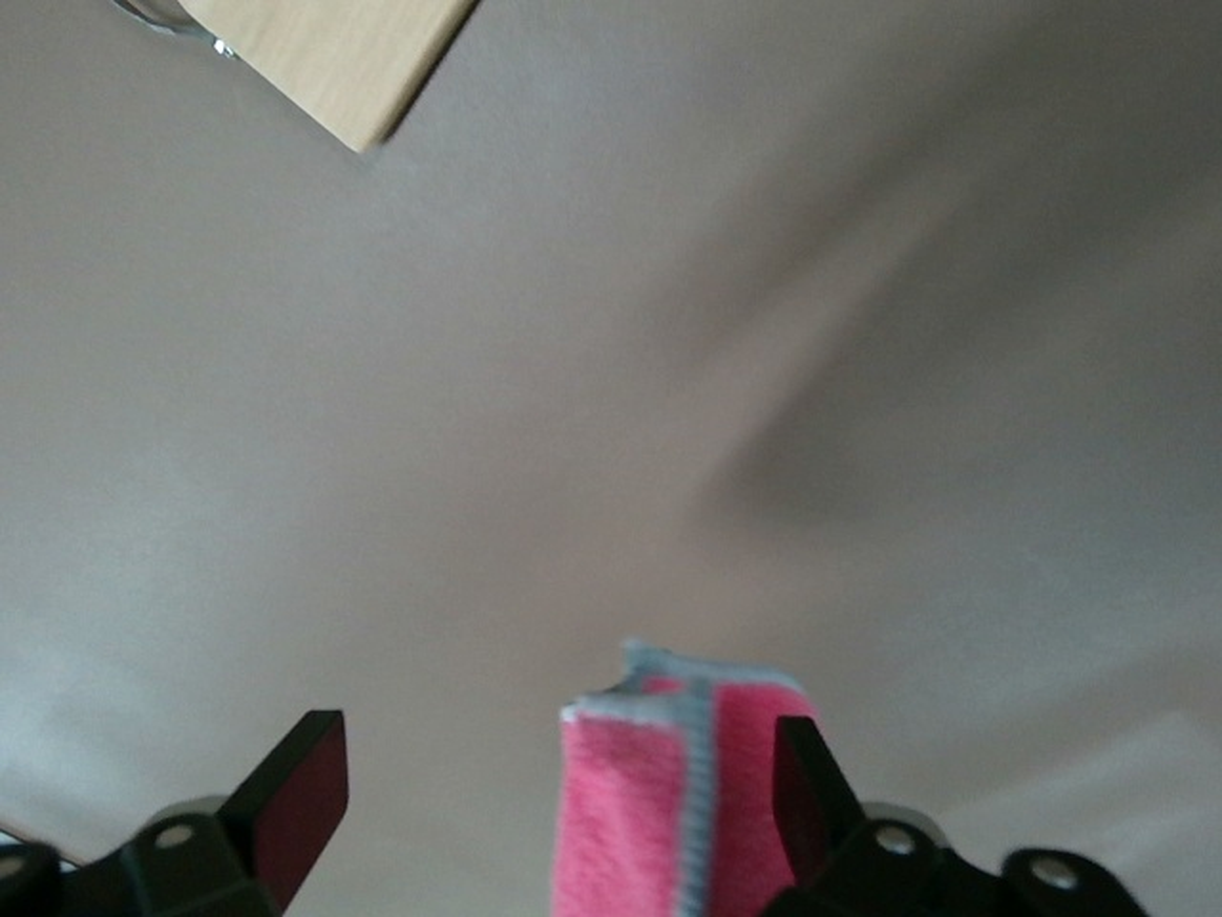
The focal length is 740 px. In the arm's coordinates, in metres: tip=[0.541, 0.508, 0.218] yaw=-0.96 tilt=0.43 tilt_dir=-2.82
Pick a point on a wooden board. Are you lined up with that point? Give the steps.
Wooden board: pixel (350, 58)
Going straight down, the gripper lands at: (645, 359)
Gap right in the picture ≈ -0.116 m
Gap up in the picture ≈ 0.127 m
Picture right, in the arm's axes = (cos(yaw), sin(yaw)) = (cos(-0.96), sin(-0.96)) = (0.574, -0.819)
Picture up, in the arm's axes = (-sin(yaw), cos(yaw)) = (0.819, 0.574)
Move = gap right × picture right + gap up × picture up = -0.116 × (0.574, -0.819) + 0.127 × (0.819, 0.574) = (0.037, 0.168) m
Target = tip + move = (0.541, 0.508) + (0.037, 0.168) = (0.578, 0.676) m
Distance to move = √(0.037² + 0.168²) = 0.172 m
Lined up (within 0.02 m)? 0.172 ≥ 0.02, so no
